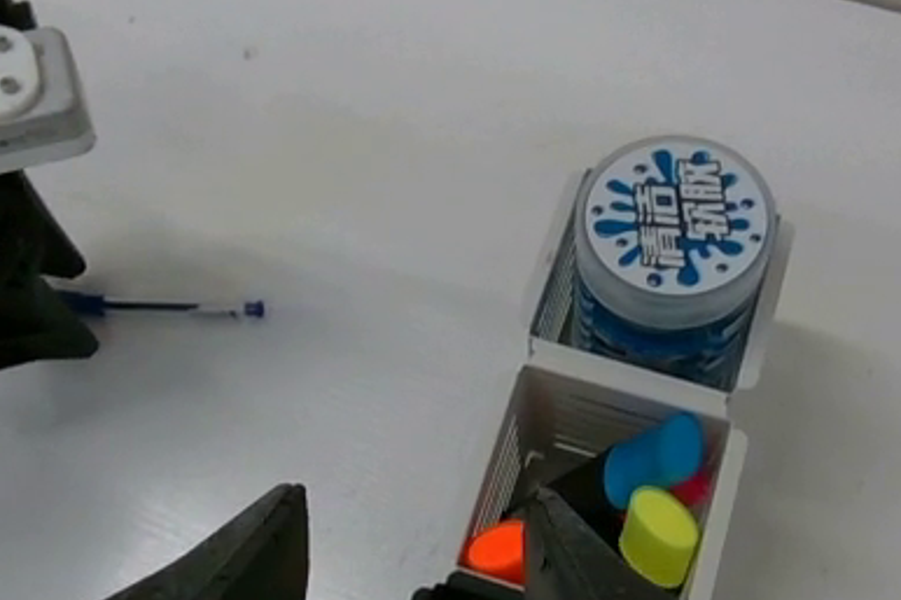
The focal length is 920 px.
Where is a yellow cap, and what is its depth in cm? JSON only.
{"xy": [657, 542], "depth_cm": 29.5}
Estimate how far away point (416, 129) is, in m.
0.492
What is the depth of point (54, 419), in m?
0.450
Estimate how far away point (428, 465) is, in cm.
42.1
